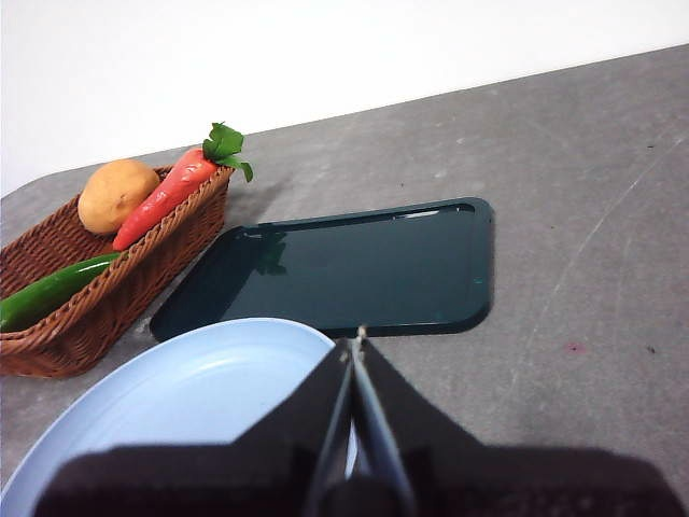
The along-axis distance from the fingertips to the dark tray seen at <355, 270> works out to 24.7 centimeters.
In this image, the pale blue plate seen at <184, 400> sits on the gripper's left.
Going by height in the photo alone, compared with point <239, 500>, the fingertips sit higher.
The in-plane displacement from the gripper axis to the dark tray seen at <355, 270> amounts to 0.2 centimeters to the right and 7.6 centimeters down.
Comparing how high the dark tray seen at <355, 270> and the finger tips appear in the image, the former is higher.
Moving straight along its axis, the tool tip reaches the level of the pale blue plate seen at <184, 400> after 14.9 centimeters.
